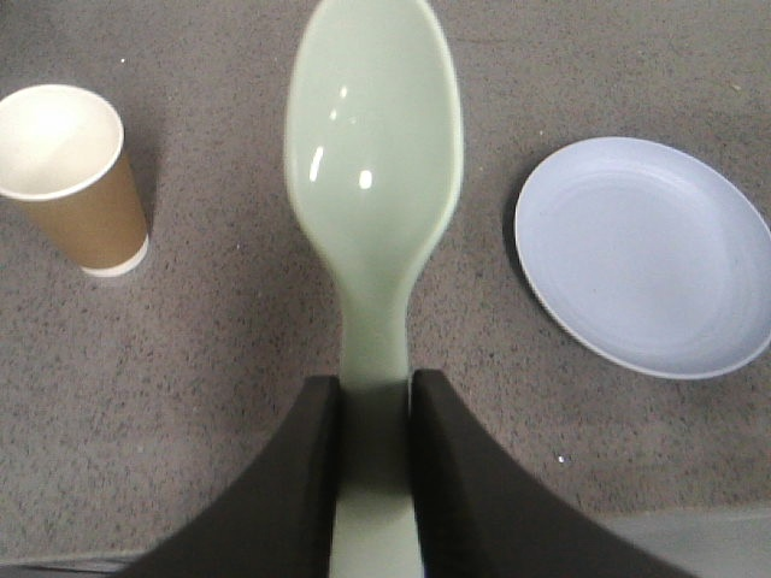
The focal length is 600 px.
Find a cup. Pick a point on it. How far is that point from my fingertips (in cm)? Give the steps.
Where the fingertips would meet: pixel (375, 412), depth ≈ 12.0 cm
Cup: pixel (65, 171), depth ≈ 44.3 cm
Ahead = object depth - fingertip depth = 44.3 - 12.0 = 32.3 cm
Right of the fingertips ≈ -22.8 cm
Down from the fingertips ≈ -9.8 cm
Distance = sqrt(ahead^2 + right^2 + down^2) = sqrt(32.3^2 + (-22.8)^2 + (-9.8)^2) = 40.7 cm
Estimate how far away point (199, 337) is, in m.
0.455
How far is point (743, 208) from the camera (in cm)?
52.1
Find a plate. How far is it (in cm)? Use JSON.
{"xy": [643, 252], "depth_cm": 51.3}
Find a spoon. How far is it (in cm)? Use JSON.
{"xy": [374, 139], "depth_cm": 13.8}
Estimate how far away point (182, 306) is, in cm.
46.7
